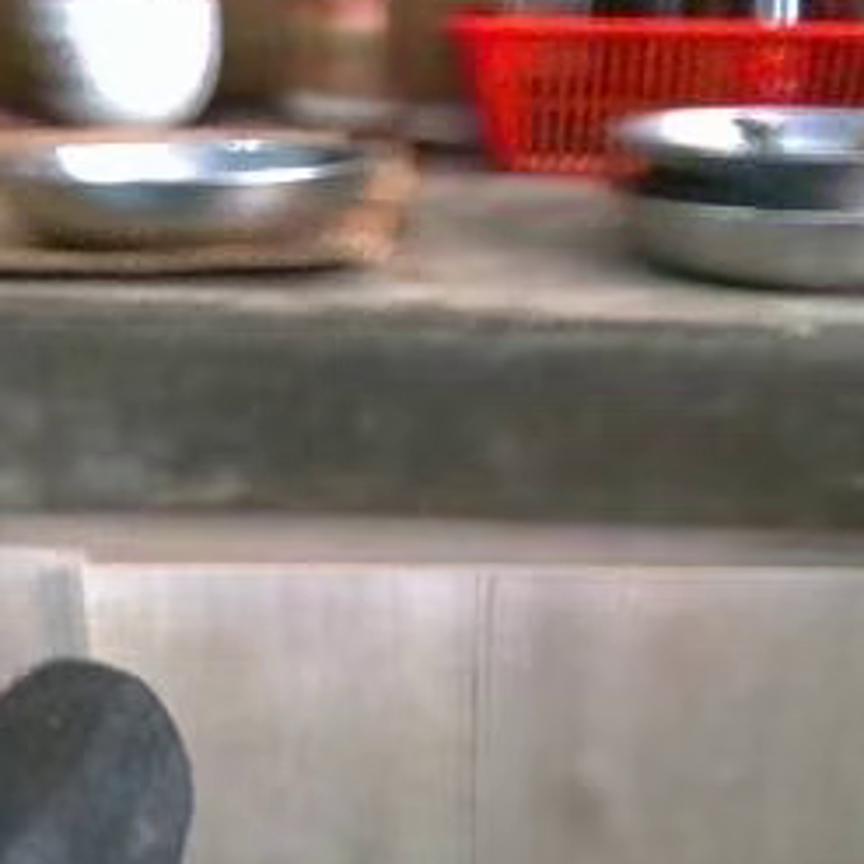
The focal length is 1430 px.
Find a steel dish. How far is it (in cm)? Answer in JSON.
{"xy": [729, 155], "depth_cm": 53.1}
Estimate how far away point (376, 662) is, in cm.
55.3
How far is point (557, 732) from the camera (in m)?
0.566
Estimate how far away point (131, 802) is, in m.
0.087
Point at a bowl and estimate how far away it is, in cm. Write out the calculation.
Pixel: (253, 183)
Opposite edges: (9, 198), (365, 187)
Span in pixels = √((365 − 9)² + (198 − 187)²) = 356 px
Physical span ≈ 13.3 cm
Depth = focal length × physical span / span in pixels = 1430 × 13.3 / 356 = 53.4 cm
